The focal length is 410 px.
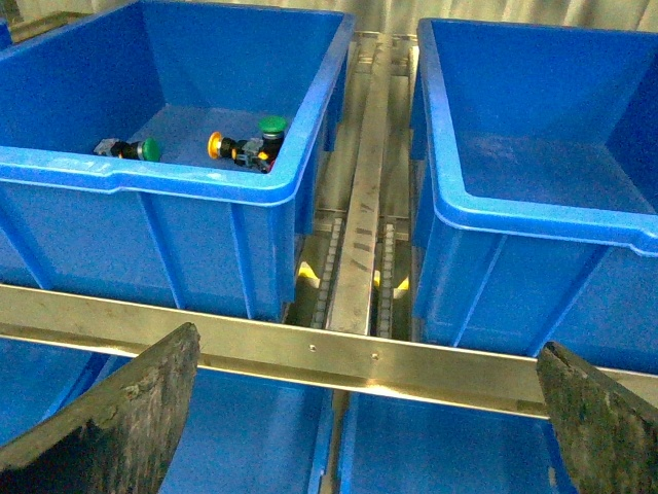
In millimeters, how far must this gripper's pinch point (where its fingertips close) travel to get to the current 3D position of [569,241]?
220

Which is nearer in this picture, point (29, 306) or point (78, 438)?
point (78, 438)

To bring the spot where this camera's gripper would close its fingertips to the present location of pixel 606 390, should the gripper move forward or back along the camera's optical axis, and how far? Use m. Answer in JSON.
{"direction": "back", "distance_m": 0.025}

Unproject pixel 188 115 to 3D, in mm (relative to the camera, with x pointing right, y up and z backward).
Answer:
(-245, 237, -712)

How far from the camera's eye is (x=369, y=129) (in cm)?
57.9

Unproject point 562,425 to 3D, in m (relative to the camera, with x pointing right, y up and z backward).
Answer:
(0.052, -0.038, -0.090)

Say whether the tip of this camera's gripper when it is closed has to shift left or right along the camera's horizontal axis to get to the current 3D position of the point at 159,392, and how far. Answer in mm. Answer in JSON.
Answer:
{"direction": "left", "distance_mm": 43}

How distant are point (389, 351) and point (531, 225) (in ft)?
0.495

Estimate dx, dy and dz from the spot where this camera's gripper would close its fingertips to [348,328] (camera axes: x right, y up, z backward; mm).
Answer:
(7, -45, -253)

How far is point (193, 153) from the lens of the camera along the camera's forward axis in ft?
2.009

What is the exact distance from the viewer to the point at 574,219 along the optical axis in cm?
24.5

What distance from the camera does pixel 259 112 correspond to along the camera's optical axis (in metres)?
0.718

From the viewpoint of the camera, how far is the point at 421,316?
373 mm

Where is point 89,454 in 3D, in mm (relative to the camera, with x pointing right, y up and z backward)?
(-38, -32, -64)

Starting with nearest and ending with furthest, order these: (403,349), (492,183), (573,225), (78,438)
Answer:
(78,438) < (573,225) < (403,349) < (492,183)

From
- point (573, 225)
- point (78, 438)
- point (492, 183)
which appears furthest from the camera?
point (492, 183)

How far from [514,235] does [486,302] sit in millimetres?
70

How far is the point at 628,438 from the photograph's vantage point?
7.3 centimetres

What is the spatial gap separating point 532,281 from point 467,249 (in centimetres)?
5.7

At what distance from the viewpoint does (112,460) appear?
70 millimetres

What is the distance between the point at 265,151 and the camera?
570 millimetres

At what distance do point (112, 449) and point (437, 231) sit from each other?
10.24 inches

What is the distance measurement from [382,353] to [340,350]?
0.116ft

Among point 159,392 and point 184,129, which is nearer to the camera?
point 159,392

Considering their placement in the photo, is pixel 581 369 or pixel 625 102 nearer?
pixel 581 369

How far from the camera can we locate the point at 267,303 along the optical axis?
1.177 feet

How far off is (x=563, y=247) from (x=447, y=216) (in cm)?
8.2
